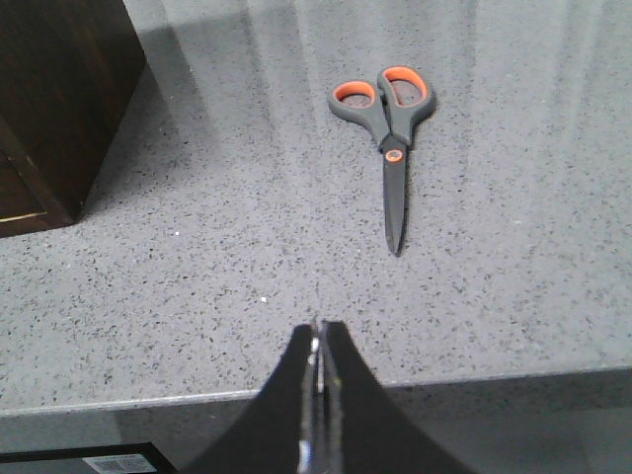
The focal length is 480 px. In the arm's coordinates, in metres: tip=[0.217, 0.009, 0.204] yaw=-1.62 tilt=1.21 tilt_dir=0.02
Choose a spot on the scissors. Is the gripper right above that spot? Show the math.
Scissors: at (382, 111)
Going straight down, the gripper lands: below the picture
Error right in the picture ≈ 0.036 m
Error up in the picture ≈ 0.256 m
Picture right, in the arm's axes = (cos(yaw), sin(yaw)) = (cos(-1.62), sin(-1.62)) = (-0.049, -0.999)
Picture up, in the arm's axes = (-sin(yaw), cos(yaw)) = (0.999, -0.049)
Move = error right · picture right + error up · picture up = 0.036 · (-0.049, -0.999) + 0.256 · (0.999, -0.049) = (0.254, -0.049) m
Goal = tip + move = (0.217, 0.009) + (0.254, -0.049) = (0.471, -0.040) m
Distance to move = √(0.254² + (-0.049)²) = 0.259 m
Lined up (within 0.02 m)? 0.259 ≥ 0.02, so no
